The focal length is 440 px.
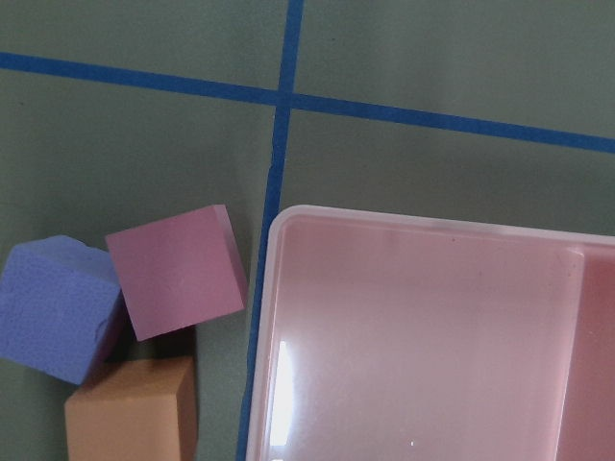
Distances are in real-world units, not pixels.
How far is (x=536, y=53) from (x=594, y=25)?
47 millimetres

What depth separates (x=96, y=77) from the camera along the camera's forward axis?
11.12 inches

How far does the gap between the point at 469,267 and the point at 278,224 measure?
0.174 meters

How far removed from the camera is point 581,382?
0.315 m

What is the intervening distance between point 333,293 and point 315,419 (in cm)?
9.1

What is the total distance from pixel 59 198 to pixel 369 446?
27.2cm

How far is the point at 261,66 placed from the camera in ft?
0.955

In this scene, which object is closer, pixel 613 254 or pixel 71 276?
pixel 71 276

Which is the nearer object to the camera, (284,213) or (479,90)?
(284,213)

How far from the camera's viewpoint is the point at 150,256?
23.7 cm

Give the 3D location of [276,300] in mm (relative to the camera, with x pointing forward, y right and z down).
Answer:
(302, -21, 49)

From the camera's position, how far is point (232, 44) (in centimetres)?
28.8

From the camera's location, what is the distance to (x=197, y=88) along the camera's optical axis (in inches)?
11.36

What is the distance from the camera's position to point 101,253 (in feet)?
0.930

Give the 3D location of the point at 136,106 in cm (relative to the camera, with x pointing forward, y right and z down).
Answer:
(28.6, -11.0, -7.9)

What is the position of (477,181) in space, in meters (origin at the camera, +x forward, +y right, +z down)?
(0.310, 0.119, -0.034)

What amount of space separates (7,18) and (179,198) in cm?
15.3

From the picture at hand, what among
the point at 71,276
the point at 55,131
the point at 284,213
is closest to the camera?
the point at 284,213

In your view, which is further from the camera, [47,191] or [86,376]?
[47,191]

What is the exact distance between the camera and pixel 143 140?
0.288m

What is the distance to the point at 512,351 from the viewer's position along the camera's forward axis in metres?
0.321

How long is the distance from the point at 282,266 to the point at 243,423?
0.113 m

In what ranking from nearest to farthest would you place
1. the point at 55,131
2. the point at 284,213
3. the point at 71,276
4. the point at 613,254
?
the point at 284,213 → the point at 71,276 → the point at 55,131 → the point at 613,254
